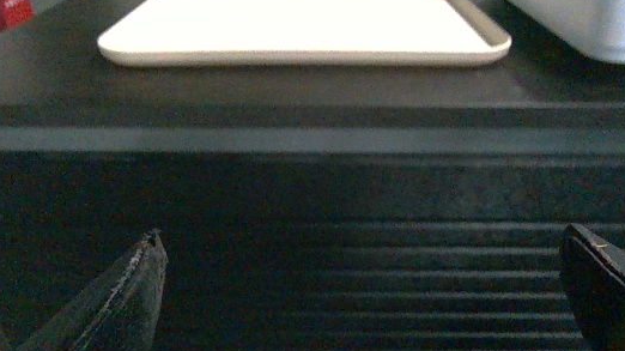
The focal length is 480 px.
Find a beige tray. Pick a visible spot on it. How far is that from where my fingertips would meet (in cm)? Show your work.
Where the fingertips would meet: at (359, 256), depth ≈ 10.0 cm
Beige tray: at (444, 34), depth ≈ 40.2 cm
Forward = object depth - fingertip depth = 40.2 - 10.0 = 30.2 cm
Right of the fingertips ≈ 9.7 cm
Down from the fingertips ≈ -11.8 cm
Straight-line distance = √(forward² + right² + down²) = √(30.2² + 9.7² + (-11.8)²) = 33.8 cm
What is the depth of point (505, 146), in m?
0.30
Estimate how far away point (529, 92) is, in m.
0.30
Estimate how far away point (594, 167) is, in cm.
29.9
